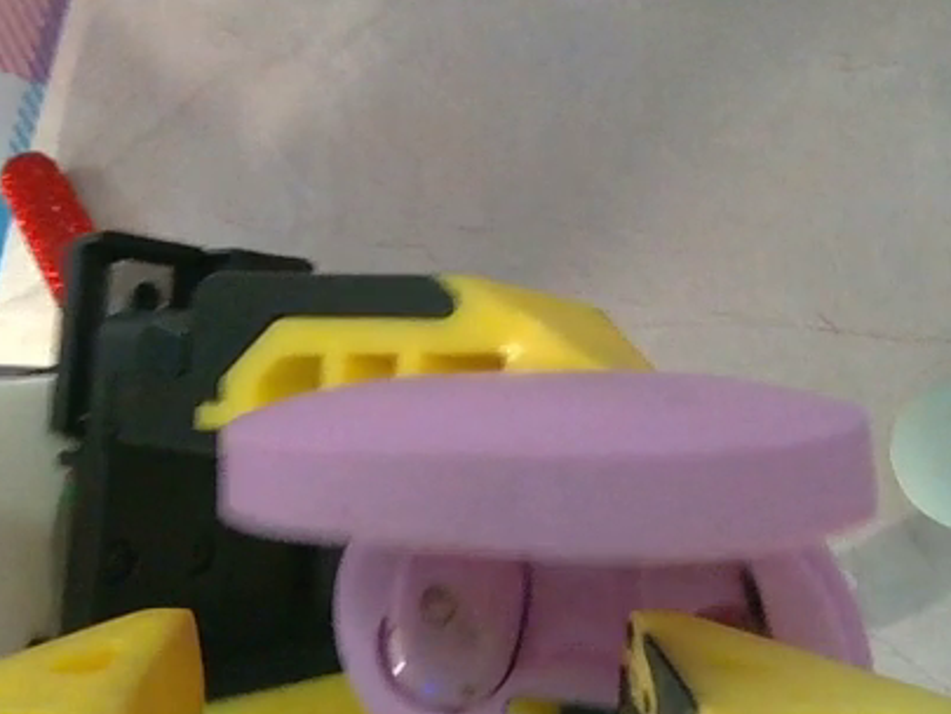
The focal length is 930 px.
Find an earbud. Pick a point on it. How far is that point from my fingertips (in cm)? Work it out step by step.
Where the fingertips would meet: pixel (410, 659), depth ~ 9.3 cm
Earbud: pixel (449, 635), depth ~ 10.8 cm
Ahead = object depth - fingertip depth = 10.8 - 9.3 = 1.5 cm
Right of the fingertips ~ 0.5 cm
Down from the fingertips ~ 0.3 cm
Total distance = sqrt(ahead**2 + right**2 + down**2) = sqrt(1.5**2 + 0.5**2 + 0.3**2) = 1.6 cm
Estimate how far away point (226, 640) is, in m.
0.151
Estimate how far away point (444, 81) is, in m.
0.390
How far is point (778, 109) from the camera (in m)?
0.295
